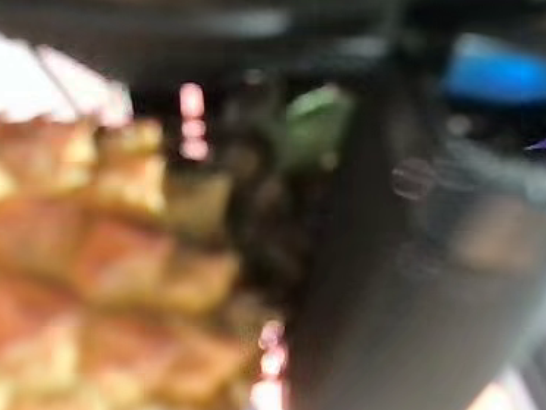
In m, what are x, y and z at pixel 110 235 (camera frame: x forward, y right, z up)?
(0.076, -0.028, -0.005)

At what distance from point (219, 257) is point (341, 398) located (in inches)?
1.33

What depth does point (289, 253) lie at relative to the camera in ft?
0.284

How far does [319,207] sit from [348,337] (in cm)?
2.3

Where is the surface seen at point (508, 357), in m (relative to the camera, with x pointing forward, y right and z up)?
(0.068, 0.036, -0.023)

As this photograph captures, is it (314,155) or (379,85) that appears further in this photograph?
(314,155)

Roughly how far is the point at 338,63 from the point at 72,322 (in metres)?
0.058

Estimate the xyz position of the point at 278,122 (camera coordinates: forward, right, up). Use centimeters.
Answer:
(9.0, 0.1, 1.7)

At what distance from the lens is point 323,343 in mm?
76

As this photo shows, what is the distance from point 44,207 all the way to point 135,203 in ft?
0.049

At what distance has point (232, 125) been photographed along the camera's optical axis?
9.1 centimetres

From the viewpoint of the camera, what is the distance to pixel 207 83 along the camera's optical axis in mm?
68

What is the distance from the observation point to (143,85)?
0.229 feet

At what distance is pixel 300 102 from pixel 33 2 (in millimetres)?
50

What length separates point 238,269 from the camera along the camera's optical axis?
0.278ft

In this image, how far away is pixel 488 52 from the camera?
55 mm

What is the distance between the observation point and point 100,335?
7.3 cm

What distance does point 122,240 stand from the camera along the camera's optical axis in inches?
3.00

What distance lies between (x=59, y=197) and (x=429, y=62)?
61 mm

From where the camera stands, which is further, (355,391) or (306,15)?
(355,391)
